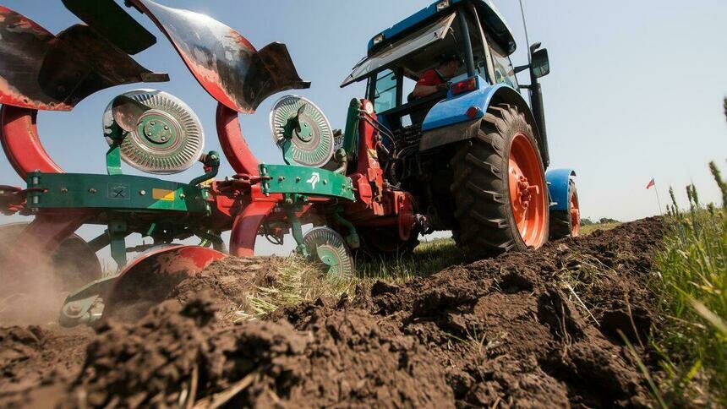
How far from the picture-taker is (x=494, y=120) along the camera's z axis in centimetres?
278

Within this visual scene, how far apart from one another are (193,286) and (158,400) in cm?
112

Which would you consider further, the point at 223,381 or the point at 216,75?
the point at 216,75

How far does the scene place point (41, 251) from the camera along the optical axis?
70.4 inches

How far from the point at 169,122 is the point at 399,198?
1909 mm

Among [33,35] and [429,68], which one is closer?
[33,35]

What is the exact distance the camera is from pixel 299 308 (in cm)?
128

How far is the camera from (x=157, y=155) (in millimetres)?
2402

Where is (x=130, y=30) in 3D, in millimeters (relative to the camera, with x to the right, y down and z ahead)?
(-1546, -1153, 2326)

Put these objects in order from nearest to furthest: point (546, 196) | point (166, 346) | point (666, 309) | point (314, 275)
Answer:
point (166, 346), point (666, 309), point (314, 275), point (546, 196)

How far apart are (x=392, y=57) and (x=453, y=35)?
2.47 ft

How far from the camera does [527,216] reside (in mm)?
3633

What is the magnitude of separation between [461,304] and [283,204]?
59.8 inches

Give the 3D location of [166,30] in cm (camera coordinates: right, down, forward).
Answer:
(-114, -101, 204)

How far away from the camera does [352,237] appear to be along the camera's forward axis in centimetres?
303

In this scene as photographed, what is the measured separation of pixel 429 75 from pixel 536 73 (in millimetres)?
1572

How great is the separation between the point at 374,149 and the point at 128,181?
1986 mm

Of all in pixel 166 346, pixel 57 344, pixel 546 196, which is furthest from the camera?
pixel 546 196

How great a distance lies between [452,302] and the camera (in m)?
1.27

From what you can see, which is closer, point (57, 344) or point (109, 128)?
point (57, 344)

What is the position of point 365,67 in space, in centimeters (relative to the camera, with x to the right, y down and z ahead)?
(2, -153, 390)

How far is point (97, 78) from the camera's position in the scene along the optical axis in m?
2.53

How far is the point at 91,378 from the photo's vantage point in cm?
50
